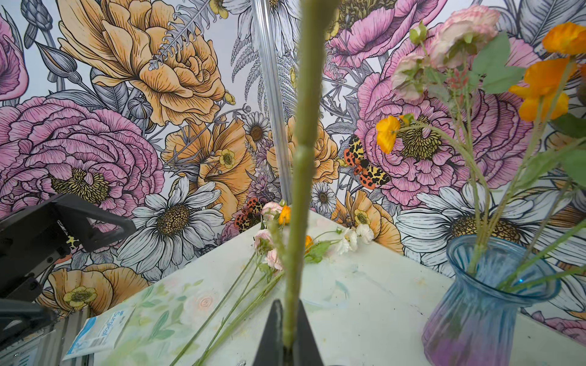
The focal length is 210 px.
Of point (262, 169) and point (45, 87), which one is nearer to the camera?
point (45, 87)

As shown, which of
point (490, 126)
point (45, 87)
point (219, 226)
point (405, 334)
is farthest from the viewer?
point (219, 226)

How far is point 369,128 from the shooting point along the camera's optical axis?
0.540m

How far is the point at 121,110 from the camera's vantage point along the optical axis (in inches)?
20.21

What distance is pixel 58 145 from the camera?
0.463 metres

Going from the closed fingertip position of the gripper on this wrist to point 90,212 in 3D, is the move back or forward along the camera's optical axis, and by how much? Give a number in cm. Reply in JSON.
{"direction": "forward", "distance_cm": 12.6}

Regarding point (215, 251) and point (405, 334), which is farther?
point (215, 251)

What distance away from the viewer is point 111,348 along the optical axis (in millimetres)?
463

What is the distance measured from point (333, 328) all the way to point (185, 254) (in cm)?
53.9

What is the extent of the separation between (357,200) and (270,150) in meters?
0.385

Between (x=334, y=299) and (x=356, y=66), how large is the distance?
534 millimetres

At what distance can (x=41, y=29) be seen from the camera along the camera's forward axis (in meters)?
0.410

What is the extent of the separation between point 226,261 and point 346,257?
1.206ft

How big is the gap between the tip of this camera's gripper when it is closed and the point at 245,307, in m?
0.470

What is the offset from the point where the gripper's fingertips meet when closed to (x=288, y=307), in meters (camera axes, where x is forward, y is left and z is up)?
(-0.009, -0.002, 0.006)

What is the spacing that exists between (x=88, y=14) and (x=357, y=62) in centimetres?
60.5

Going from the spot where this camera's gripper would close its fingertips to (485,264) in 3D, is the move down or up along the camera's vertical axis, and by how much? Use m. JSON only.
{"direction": "down", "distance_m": 0.041}

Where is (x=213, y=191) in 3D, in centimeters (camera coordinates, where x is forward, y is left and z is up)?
(72.1, 26.0, 0.7)

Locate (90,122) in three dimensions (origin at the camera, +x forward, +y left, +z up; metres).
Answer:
(0.485, 0.466, 0.159)

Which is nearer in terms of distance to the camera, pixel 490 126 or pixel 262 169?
pixel 490 126

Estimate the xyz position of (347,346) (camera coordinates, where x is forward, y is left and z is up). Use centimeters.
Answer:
(40.0, -11.7, -27.8)

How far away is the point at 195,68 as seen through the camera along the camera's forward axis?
59.0 cm

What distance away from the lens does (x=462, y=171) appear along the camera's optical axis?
415 millimetres

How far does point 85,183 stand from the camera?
50.6 centimetres

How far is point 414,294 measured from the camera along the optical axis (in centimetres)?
46.8

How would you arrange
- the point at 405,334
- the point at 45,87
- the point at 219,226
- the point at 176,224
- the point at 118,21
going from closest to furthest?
the point at 405,334 → the point at 45,87 → the point at 118,21 → the point at 176,224 → the point at 219,226

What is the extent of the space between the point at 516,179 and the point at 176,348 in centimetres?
63.9
